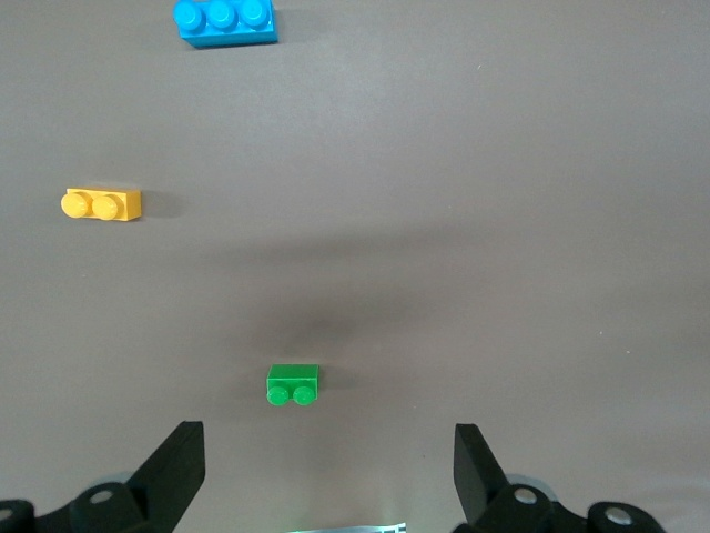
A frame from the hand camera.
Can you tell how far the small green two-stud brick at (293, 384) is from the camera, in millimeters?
Depth: 547 mm.
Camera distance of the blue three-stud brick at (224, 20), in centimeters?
It's 41.4 cm away.
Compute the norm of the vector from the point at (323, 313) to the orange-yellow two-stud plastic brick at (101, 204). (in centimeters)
About 28.0 cm apart.
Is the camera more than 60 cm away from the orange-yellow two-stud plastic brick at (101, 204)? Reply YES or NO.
NO
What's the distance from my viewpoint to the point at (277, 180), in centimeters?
That's 50.9 cm.
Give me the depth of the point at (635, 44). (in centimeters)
It's 49.0 cm away.
